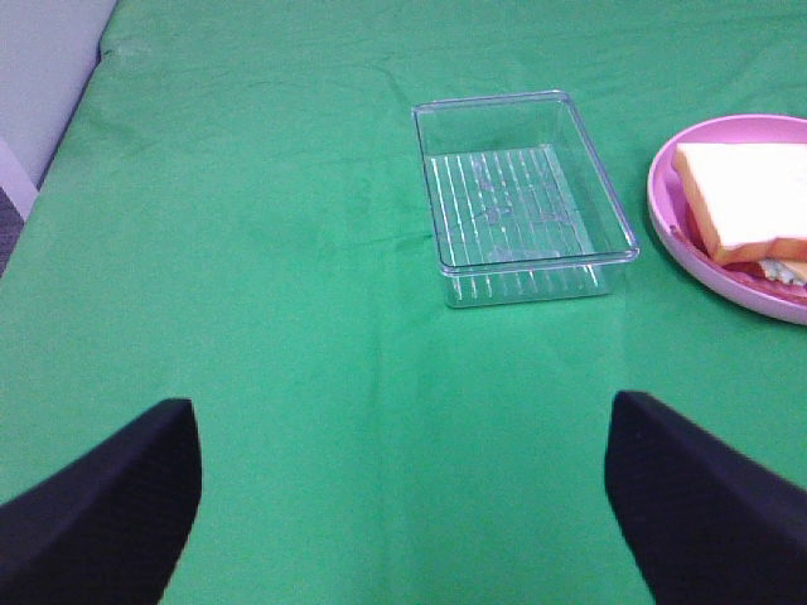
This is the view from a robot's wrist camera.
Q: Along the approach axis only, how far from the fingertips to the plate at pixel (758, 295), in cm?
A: 27.3 cm
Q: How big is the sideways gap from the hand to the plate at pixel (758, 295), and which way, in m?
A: 0.237 m right
